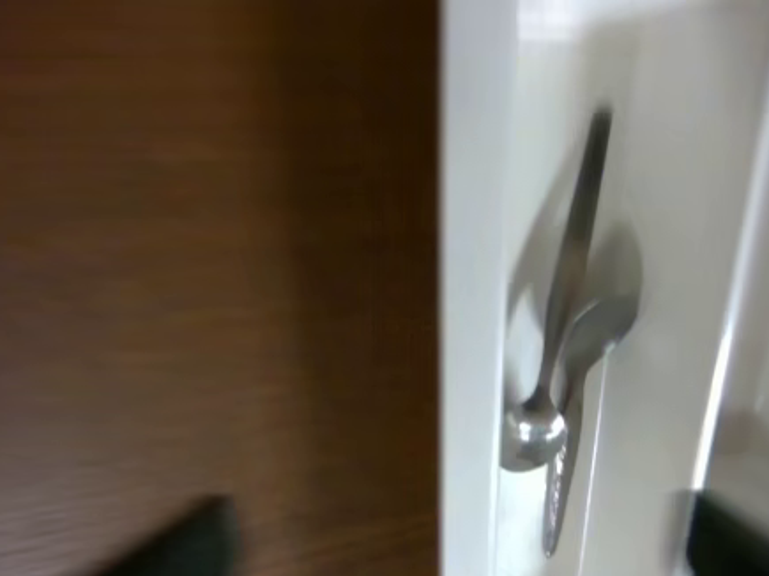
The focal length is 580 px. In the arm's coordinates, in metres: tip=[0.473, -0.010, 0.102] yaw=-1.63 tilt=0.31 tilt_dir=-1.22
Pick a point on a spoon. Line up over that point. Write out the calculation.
Spoon: pixel (603, 324)
Spot straight below the gripper: (366, 315)
Error right in the image ≈ 0.084 m
Error up in the image ≈ -0.006 m
Image right, in the arm's axes = (cos(yaw), sin(yaw)) = (cos(-1.63), sin(-1.63)) = (-0.059, -0.998)
Image up, in the arm's axes = (-sin(yaw), cos(yaw)) = (0.998, -0.059)
Move = error right * image right + error up * image up = 0.084 * (-0.059, -0.998) + (-0.006) * (0.998, -0.059) = (-0.011, -0.083) m
Target = tip + move = (0.473, -0.010) + (-0.011, -0.083) = (0.462, -0.093) m
Distance to move = sqrt((-0.011)^2 + (-0.083)^2) = 0.084 m
Lined up already (within 0.02 m)? 0.084 >= 0.02, so no
